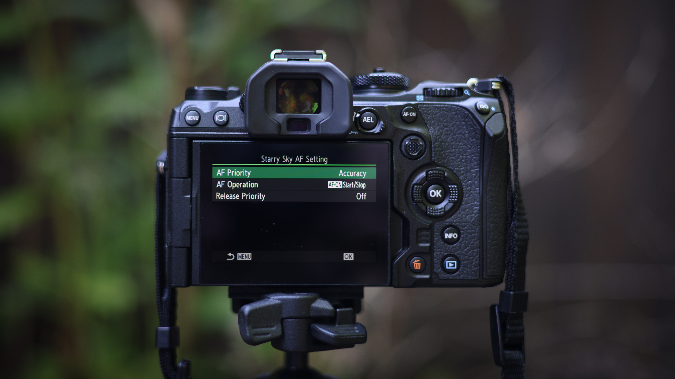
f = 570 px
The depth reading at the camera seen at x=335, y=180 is 225mm.
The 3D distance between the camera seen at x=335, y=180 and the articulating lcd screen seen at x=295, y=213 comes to 21mm.
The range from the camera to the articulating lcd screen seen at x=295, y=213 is 224mm.
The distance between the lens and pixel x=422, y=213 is 229mm.
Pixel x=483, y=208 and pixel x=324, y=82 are 82mm apart.
